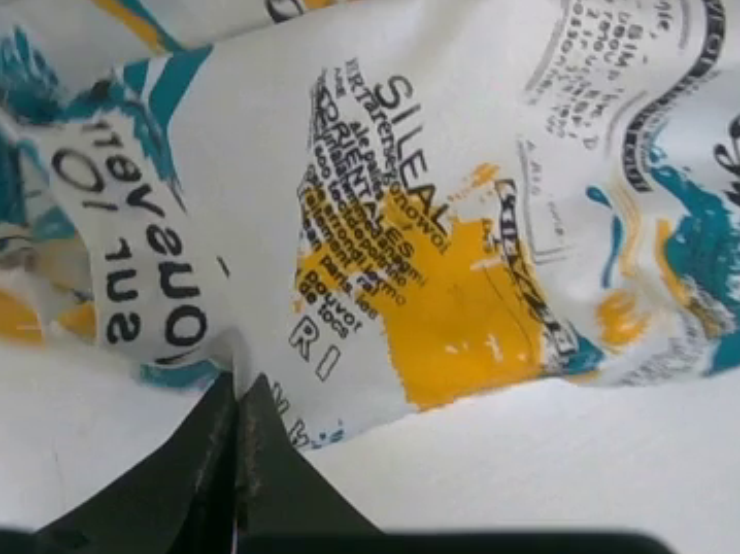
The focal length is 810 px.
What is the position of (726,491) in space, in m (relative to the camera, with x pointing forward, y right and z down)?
(0.331, 0.138, 0.084)

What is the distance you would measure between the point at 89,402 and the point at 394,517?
0.107 metres

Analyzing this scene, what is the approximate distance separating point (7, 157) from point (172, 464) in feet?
0.376

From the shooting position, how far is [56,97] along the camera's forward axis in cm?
18.5

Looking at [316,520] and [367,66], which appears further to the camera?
[367,66]

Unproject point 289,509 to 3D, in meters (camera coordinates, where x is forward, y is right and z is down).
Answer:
(0.084, -0.009, 0.025)

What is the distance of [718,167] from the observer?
24.8 centimetres

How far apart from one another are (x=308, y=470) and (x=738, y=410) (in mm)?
273

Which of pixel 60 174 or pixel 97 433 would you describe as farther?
pixel 97 433

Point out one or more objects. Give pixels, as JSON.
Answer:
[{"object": "shorts", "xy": [438, 206]}]

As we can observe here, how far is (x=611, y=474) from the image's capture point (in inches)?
11.89

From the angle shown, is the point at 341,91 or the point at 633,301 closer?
the point at 341,91

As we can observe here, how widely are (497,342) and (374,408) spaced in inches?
1.58

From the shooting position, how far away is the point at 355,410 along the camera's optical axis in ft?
0.714

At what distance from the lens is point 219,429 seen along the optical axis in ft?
0.364

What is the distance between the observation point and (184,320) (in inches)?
7.27

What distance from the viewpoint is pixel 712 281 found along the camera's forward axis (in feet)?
0.861

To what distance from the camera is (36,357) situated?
201mm
